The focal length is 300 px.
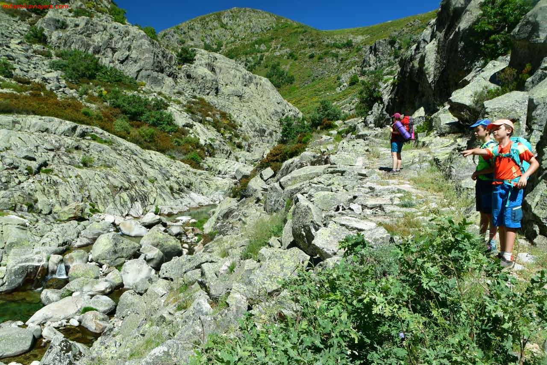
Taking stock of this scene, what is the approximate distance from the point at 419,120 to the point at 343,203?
540 inches

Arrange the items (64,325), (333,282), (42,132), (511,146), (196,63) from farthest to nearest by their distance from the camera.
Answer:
(196,63), (42,132), (64,325), (511,146), (333,282)

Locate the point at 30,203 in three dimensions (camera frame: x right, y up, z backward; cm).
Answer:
(-1371, -120, -1691)

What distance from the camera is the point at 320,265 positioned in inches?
187

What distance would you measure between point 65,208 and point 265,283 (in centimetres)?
1822

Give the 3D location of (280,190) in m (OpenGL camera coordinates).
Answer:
(0.27, -0.30, -11.57)

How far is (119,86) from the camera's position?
131ft

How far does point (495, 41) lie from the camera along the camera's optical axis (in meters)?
14.8

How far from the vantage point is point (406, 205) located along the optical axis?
6.79m

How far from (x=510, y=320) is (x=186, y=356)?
12.3 ft

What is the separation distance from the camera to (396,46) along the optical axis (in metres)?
66.9

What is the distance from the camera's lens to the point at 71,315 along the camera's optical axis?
966cm

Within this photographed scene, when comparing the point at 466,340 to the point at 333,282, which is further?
the point at 333,282

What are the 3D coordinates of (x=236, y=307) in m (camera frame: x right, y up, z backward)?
(-0.56, -1.89, -4.54)

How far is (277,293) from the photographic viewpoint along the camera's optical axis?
473 centimetres

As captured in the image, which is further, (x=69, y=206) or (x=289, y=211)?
(x=69, y=206)

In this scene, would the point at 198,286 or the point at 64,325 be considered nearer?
the point at 198,286

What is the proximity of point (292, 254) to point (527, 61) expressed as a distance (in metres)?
11.4

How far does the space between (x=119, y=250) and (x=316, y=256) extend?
11.6m

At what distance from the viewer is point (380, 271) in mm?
3553

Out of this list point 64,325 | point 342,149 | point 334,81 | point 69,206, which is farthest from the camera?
point 334,81

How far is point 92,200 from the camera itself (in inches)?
792

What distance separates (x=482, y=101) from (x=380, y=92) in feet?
61.2
